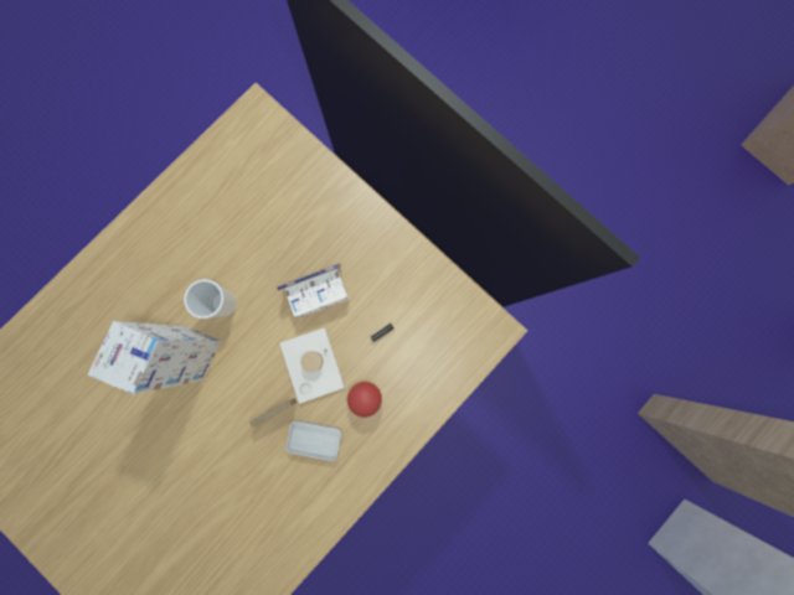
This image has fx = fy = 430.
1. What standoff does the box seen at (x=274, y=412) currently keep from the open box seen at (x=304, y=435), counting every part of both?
3 cm
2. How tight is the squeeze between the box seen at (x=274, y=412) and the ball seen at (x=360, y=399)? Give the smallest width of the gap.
10 cm
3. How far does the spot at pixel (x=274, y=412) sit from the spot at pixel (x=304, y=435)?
8 cm
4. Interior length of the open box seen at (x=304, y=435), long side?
9 cm
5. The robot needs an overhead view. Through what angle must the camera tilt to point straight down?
6°
